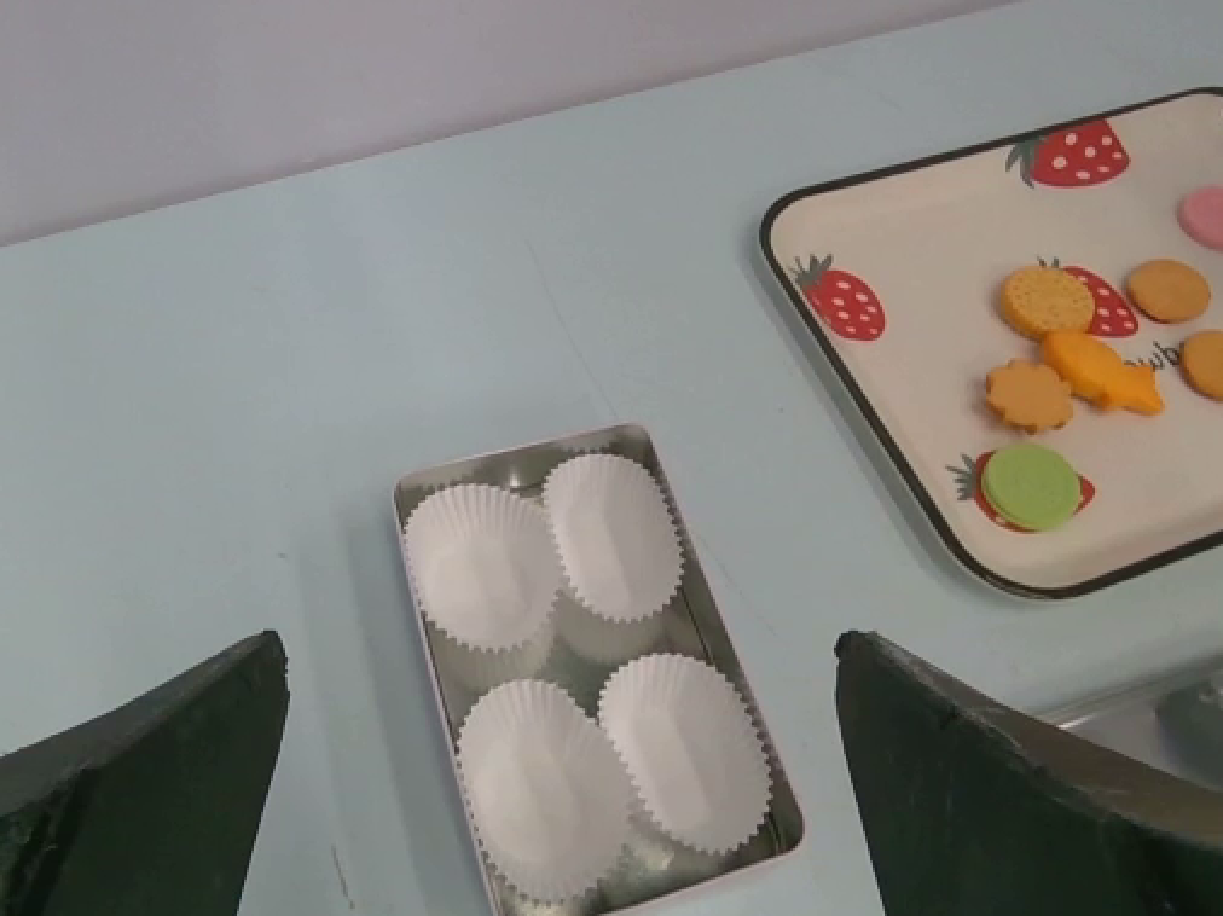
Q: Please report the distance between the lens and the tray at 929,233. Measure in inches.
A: 20.7in
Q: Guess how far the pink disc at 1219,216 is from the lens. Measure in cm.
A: 53.3cm
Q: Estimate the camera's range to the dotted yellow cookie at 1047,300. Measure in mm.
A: 491mm
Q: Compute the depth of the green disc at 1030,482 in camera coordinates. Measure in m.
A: 0.442m
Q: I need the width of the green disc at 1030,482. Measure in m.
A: 0.043m
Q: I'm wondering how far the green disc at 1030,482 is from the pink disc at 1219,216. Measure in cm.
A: 23.8cm
